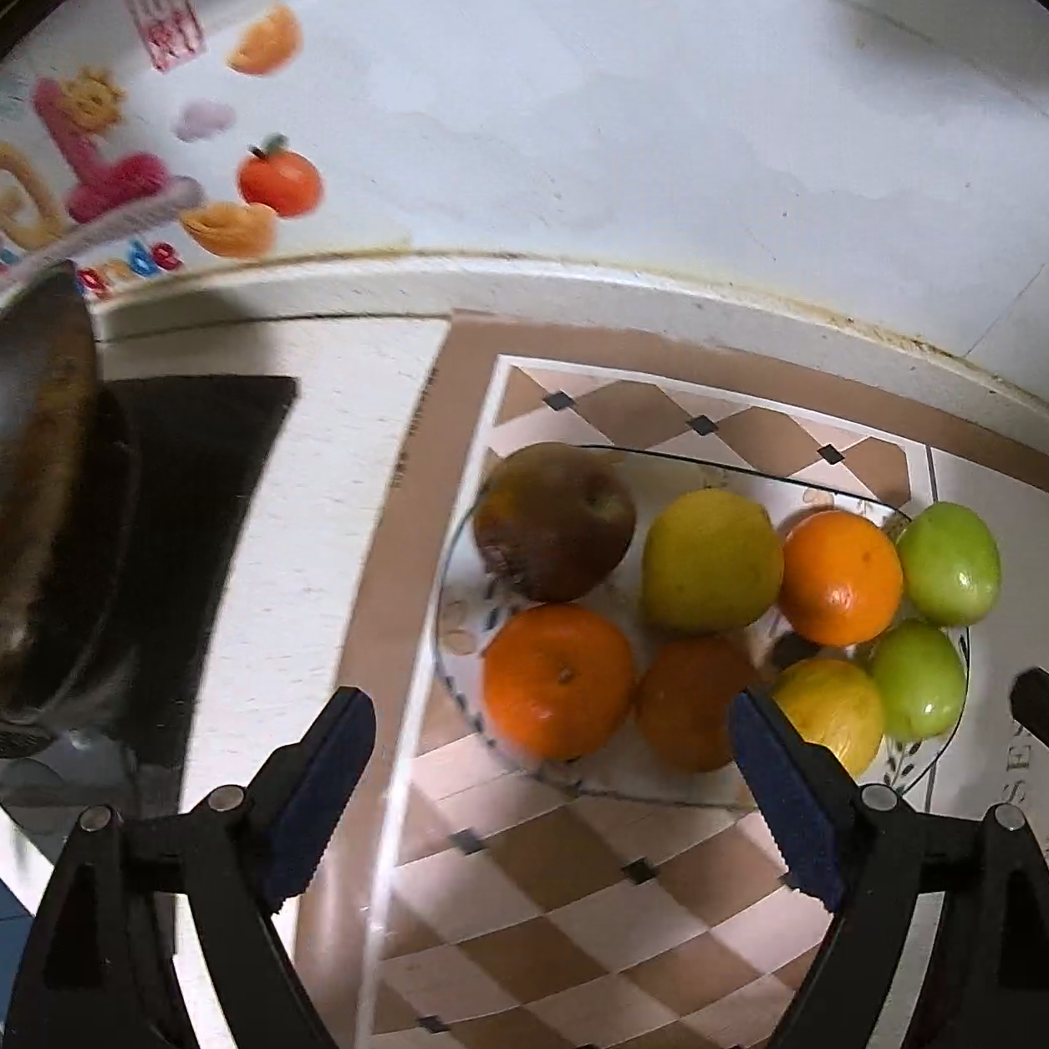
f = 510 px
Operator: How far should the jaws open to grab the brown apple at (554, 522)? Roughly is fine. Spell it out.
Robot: seven centimetres
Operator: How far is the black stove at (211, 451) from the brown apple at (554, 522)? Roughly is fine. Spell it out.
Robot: twenty-five centimetres
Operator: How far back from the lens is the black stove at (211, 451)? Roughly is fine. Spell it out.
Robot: twenty-eight centimetres
